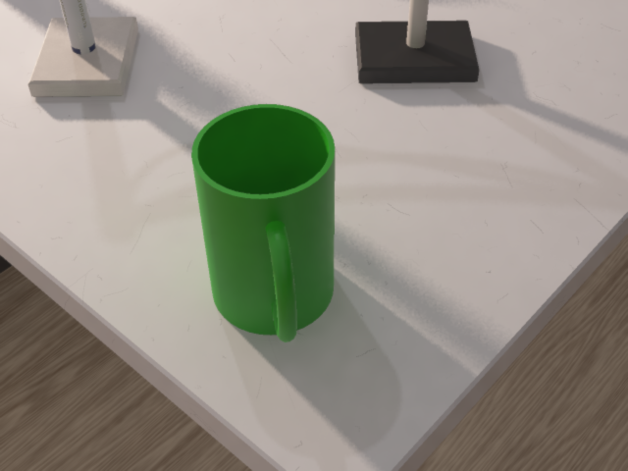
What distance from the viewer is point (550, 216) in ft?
1.823

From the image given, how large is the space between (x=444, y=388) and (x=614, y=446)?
967mm

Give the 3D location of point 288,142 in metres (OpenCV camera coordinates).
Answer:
(-0.014, -0.051, 0.477)

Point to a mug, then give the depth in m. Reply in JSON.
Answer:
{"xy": [257, 222], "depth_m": 0.426}

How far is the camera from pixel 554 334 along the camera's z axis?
4.813 ft

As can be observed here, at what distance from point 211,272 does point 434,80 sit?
0.260 meters

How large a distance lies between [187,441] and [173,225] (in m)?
0.852

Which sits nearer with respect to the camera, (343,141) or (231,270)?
(231,270)

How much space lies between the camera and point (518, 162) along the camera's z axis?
0.591 meters

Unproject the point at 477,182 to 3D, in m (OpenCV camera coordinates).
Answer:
(0.109, -0.036, 0.578)

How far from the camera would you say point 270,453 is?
442mm

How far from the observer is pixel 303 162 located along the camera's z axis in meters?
0.482

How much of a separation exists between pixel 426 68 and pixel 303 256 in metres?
0.248

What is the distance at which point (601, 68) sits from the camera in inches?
26.11

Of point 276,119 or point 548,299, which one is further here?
point 548,299

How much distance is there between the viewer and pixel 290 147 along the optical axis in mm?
479

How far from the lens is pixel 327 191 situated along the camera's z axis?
1.437 ft
